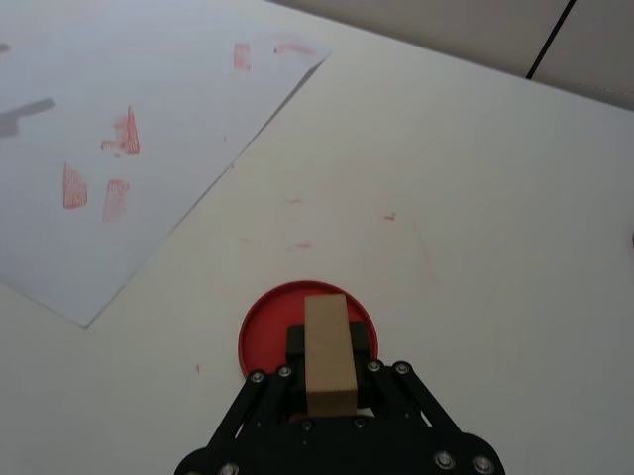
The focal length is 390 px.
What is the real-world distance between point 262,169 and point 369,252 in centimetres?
9.1

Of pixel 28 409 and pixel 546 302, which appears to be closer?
pixel 28 409

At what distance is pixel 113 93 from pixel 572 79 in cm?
40.1

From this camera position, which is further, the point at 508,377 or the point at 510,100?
the point at 510,100

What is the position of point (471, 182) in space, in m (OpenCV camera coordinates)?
(0.104, -0.038, 0.266)

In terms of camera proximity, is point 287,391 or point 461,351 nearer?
point 287,391

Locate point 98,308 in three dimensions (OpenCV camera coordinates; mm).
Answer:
(-123, 39, 215)

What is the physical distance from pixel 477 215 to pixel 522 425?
4.95 inches

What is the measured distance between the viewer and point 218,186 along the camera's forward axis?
0.254m

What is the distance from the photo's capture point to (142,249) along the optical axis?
232 mm

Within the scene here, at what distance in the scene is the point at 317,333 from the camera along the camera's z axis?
156mm

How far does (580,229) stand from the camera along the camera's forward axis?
25.6cm

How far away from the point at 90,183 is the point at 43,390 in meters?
0.125

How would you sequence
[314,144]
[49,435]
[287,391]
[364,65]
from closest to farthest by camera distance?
[287,391]
[49,435]
[314,144]
[364,65]

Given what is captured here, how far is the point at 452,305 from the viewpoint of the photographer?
0.229m

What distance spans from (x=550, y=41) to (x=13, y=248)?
0.451 metres

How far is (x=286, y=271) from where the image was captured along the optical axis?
0.232 m

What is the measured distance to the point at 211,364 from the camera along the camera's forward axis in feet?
0.674

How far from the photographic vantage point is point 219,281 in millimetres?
227

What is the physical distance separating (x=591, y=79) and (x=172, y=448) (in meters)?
0.446

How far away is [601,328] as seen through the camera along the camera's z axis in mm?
227

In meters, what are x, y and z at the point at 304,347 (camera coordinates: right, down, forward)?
(-0.006, 0.044, 0.155)

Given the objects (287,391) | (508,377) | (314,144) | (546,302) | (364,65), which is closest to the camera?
(287,391)
